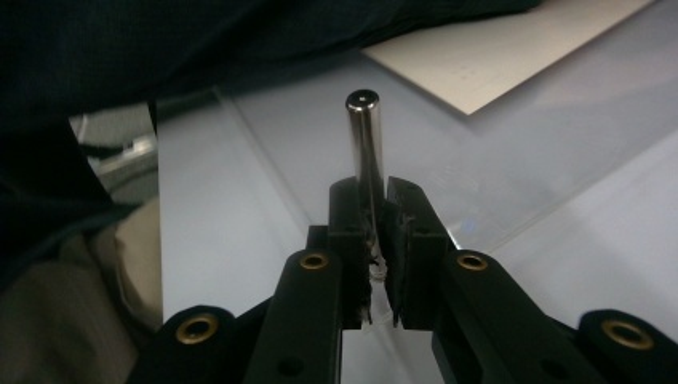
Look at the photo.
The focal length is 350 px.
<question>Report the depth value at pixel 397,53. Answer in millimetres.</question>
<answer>Approximately 214 mm.</answer>
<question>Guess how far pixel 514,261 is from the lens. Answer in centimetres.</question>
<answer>Maybe 12.6 cm.</answer>
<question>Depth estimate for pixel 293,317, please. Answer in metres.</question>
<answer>About 0.057 m from the camera.</answer>
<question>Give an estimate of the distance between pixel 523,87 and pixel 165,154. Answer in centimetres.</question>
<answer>Around 20.1 cm, point to point.</answer>
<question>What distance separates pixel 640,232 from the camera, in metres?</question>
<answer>It's about 0.122 m away.</answer>
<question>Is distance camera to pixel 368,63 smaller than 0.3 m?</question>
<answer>yep</answer>
